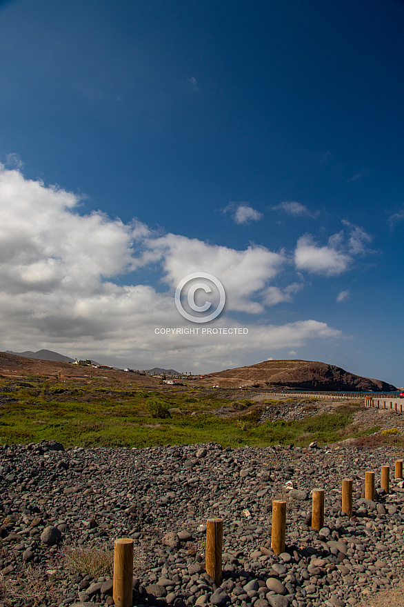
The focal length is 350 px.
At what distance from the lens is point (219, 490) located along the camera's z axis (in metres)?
11.9

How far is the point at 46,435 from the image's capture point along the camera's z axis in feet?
67.1

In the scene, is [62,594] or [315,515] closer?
[62,594]

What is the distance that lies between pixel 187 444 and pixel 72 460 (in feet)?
22.6

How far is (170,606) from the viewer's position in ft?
17.9

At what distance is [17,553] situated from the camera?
7.40m

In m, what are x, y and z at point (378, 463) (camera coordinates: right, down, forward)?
(7.18, 6.51, 14.34)

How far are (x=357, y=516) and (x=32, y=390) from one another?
176ft

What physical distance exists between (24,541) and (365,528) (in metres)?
7.79

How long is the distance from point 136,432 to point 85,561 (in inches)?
661

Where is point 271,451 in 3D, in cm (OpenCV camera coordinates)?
(360, 762, 1819)

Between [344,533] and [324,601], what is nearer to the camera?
[324,601]

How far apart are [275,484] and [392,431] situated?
14.1 metres

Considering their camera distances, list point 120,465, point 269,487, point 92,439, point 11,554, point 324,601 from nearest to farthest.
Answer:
point 324,601 < point 11,554 < point 269,487 < point 120,465 < point 92,439

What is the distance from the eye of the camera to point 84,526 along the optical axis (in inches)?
354

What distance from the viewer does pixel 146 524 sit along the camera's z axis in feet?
30.9

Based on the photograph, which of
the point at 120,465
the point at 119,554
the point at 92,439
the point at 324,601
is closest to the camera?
the point at 119,554

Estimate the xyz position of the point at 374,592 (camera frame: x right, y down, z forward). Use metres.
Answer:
(2.91, 4.90, 5.98)

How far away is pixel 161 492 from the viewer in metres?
11.6

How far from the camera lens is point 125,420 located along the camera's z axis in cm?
2991

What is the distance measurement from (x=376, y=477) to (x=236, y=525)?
6.01m

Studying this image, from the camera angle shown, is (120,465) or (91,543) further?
(120,465)

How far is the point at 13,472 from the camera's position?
12.3m
